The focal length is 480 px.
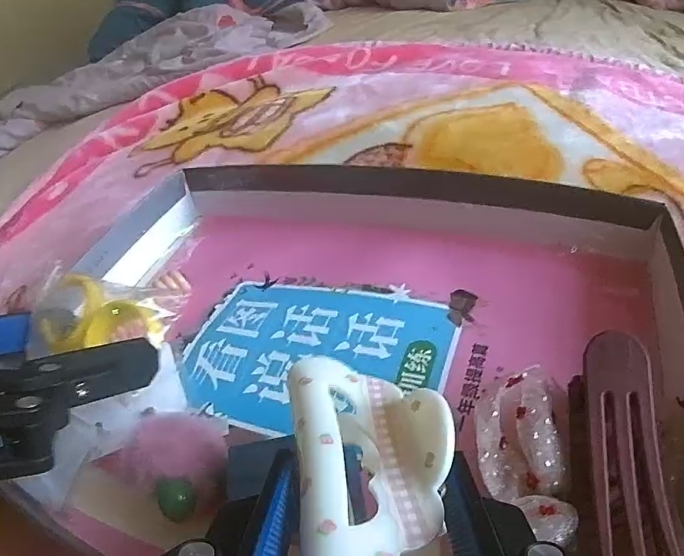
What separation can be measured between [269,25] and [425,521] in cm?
91.4

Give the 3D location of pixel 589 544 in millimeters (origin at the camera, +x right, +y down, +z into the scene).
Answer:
(65, 68, 97)

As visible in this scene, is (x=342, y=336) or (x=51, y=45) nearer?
(x=342, y=336)

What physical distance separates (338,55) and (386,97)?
0.546 ft

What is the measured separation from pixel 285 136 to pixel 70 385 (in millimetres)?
323

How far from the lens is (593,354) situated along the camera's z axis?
0.14 meters

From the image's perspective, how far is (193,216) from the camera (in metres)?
0.32

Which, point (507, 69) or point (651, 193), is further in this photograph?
point (507, 69)

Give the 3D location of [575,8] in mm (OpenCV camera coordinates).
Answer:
(545, -684, 920)

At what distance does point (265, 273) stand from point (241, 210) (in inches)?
2.69

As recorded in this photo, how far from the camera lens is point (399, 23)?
858 mm

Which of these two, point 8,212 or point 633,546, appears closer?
point 633,546

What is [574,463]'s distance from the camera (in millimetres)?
122

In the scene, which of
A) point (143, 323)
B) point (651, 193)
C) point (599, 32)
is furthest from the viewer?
point (599, 32)

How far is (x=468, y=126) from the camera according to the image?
0.37m

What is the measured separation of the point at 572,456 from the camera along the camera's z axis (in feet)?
0.41

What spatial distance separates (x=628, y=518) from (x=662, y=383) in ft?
0.28

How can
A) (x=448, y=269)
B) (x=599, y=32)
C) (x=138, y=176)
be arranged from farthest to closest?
(x=599, y=32), (x=138, y=176), (x=448, y=269)

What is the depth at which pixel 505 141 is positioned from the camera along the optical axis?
344 millimetres

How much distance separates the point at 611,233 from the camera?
221 mm

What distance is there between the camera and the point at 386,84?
48.1 cm

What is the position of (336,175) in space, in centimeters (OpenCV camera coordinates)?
(-0.4, -6.1, 27.6)

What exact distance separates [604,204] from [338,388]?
180 millimetres
